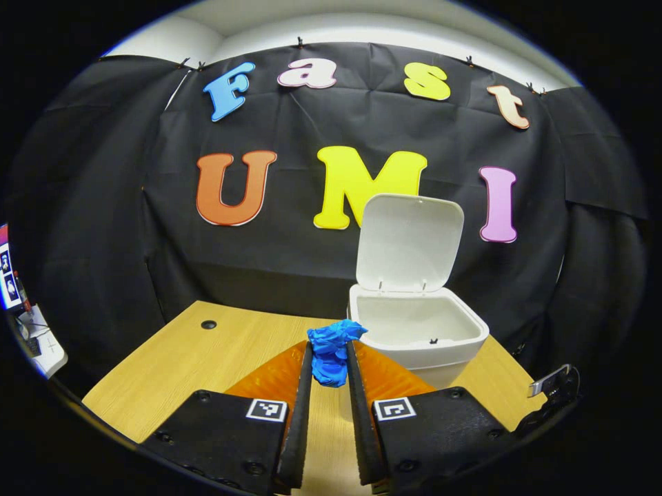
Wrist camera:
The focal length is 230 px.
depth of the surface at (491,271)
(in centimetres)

64.5

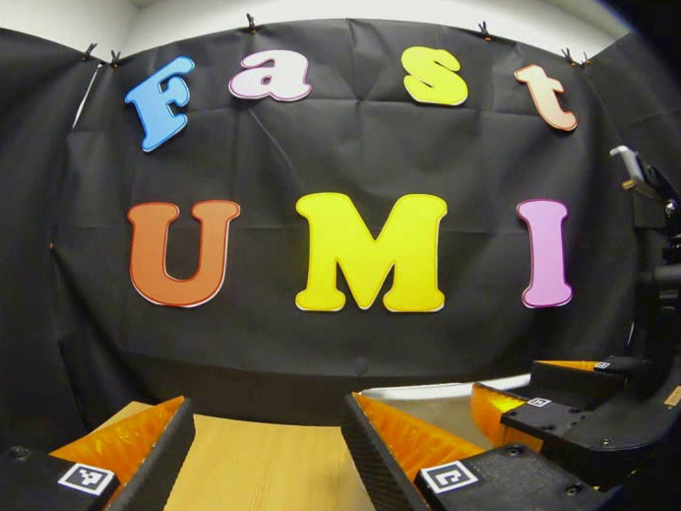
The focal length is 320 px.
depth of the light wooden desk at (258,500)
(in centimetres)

34.1

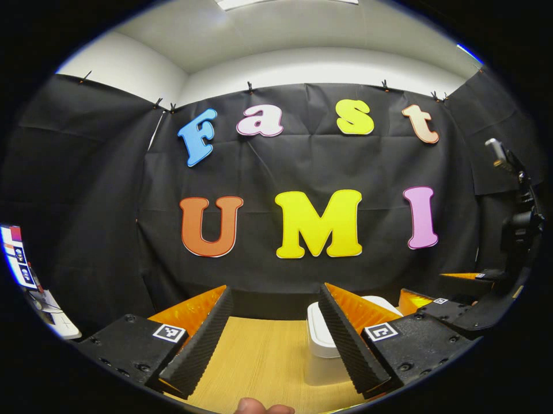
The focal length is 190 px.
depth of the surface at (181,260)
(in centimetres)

77.9

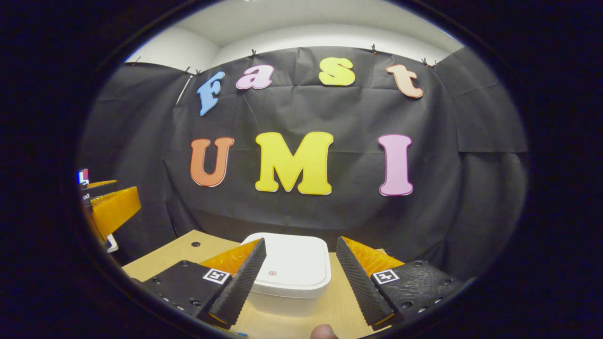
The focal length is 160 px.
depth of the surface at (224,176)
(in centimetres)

67.9

